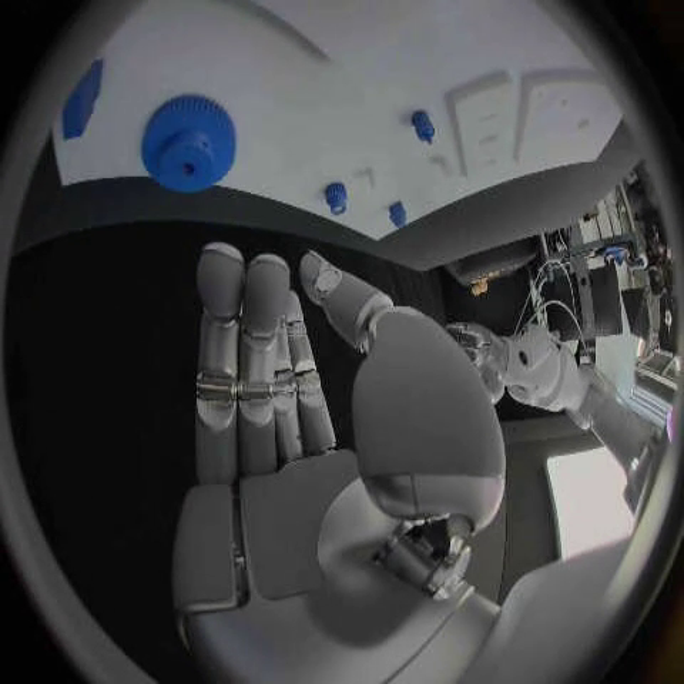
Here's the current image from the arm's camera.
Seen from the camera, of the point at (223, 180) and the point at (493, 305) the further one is the point at (493, 305).
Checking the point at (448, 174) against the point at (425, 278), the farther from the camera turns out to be the point at (425, 278).
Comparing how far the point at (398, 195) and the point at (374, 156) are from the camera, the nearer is the point at (374, 156).
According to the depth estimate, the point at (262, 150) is 4.2 inches from the camera.
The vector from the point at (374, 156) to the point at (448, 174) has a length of 3.3 inches.
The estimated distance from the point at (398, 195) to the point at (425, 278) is 79.8 inches.
